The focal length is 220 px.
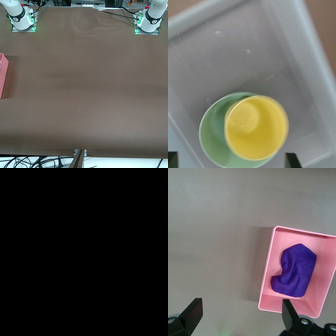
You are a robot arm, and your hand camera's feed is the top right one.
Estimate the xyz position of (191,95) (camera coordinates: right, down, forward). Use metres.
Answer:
(-0.093, 0.017, 0.340)

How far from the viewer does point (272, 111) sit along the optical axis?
303mm

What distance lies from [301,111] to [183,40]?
21.5cm

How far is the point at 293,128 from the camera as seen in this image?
0.374 meters

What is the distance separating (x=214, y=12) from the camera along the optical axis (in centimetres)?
28.1

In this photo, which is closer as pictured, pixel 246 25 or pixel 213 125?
pixel 246 25

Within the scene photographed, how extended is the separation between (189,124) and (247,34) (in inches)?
6.63

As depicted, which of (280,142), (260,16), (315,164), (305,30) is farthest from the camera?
(315,164)

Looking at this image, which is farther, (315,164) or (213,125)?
(315,164)

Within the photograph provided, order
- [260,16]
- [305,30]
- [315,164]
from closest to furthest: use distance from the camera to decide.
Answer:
1. [305,30]
2. [260,16]
3. [315,164]

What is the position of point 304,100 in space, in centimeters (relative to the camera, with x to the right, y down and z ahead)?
(8.5, 2.6, 36.3)

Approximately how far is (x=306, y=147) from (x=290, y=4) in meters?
0.247

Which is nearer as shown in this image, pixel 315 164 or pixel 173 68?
pixel 173 68

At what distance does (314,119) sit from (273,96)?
8.1cm

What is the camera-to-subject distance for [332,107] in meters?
0.285

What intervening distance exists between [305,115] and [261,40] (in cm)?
14.4

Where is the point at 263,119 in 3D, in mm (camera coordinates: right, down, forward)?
(16, 52, 325)

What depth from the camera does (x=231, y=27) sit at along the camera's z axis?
0.320 m

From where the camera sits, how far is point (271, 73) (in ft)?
1.132

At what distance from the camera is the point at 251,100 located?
32.6 centimetres

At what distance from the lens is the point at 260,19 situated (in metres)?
0.322

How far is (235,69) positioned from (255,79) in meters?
0.035

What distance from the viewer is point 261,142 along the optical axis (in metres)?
0.301
